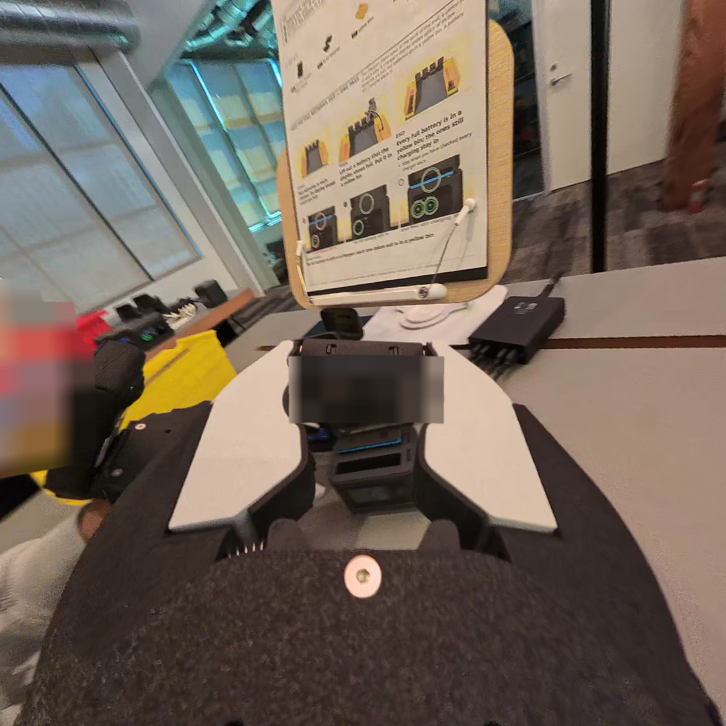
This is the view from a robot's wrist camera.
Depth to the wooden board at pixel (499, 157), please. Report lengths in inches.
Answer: 10.4
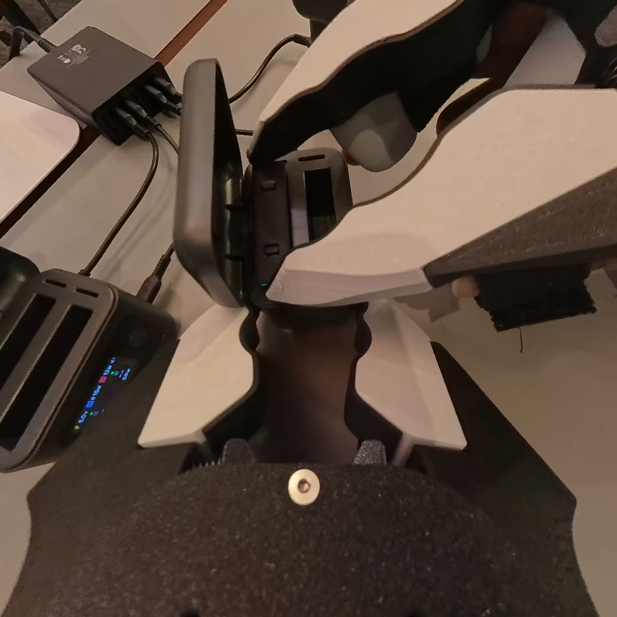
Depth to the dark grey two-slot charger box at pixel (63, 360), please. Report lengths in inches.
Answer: 4.4
